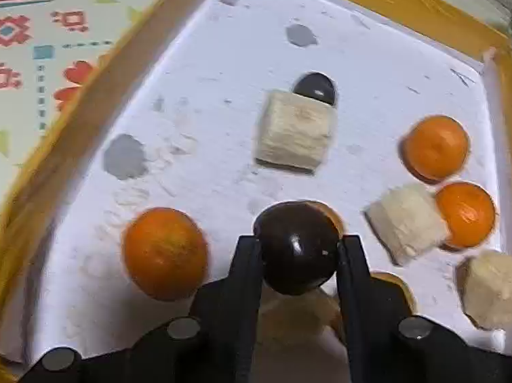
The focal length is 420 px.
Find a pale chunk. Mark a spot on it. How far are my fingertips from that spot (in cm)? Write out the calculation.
Where the fingertips would meet: at (300, 248), depth ≈ 13.1 cm
Pale chunk: at (408, 223), depth ≈ 17.9 cm
Forward = object depth − fingertip depth = 17.9 − 13.1 = 4.8 cm
Right of the fingertips ≈ 4.8 cm
Down from the fingertips ≈ 0.2 cm
Distance = √(forward² + right² + down²) = √(4.8² + 4.8² + 0.2²) = 6.8 cm
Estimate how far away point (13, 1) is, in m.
0.215
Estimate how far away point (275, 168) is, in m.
0.203
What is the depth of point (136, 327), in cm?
13.7
